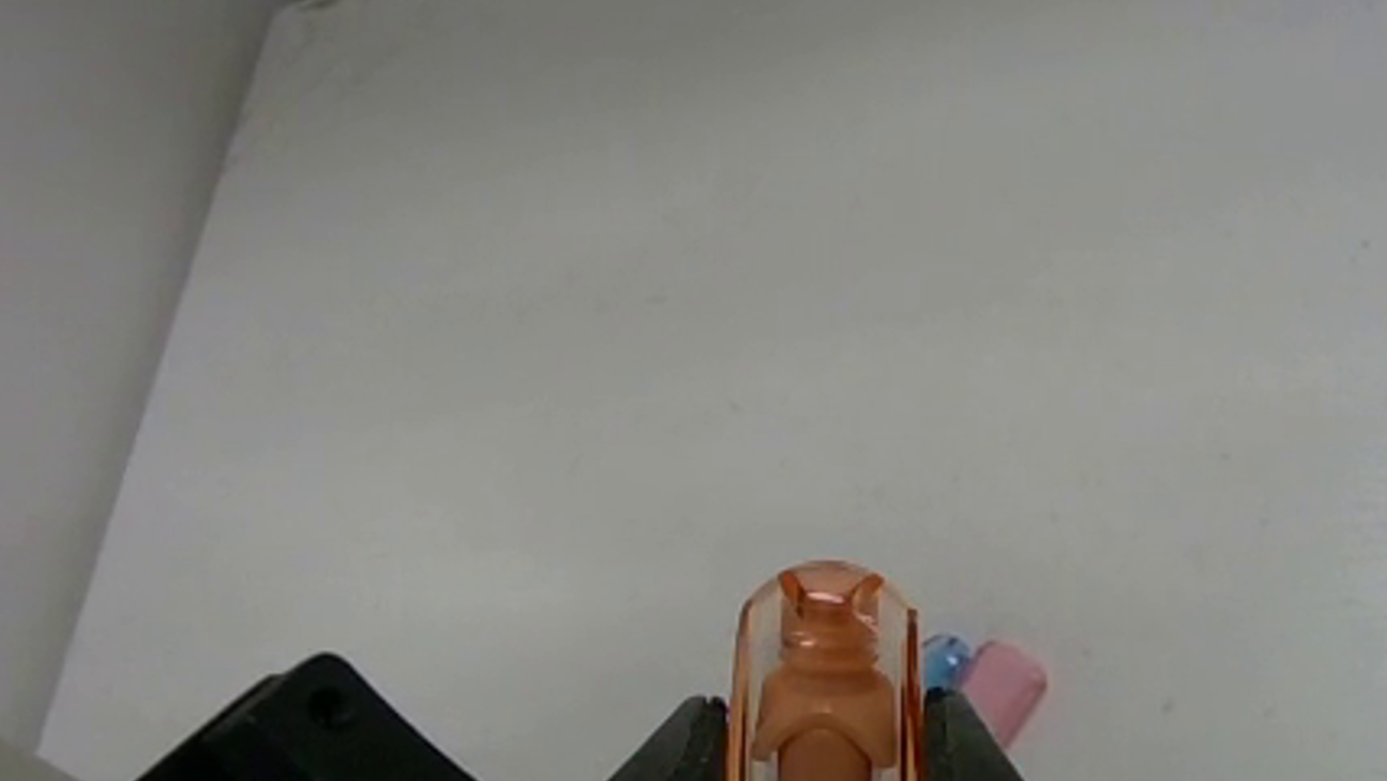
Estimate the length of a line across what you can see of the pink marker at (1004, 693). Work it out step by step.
Real size ≈ 2.8 cm
Endpoints: (966, 668), (1031, 711)
Apparent size = √((1031 − 966)² + (711 − 668)²) = 78 px
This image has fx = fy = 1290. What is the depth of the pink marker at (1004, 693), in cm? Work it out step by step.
Depth = focal length × real size ÷ apparent size = 1290 × 2.8 ÷ 78 = 46.3 cm
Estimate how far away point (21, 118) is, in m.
0.747
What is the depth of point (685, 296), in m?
0.597
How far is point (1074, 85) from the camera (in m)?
0.530
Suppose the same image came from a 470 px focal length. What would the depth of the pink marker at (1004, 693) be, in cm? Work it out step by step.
Depth = focal length × real size ÷ apparent size = 470 × 2.8 ÷ 78 = 16.9 cm
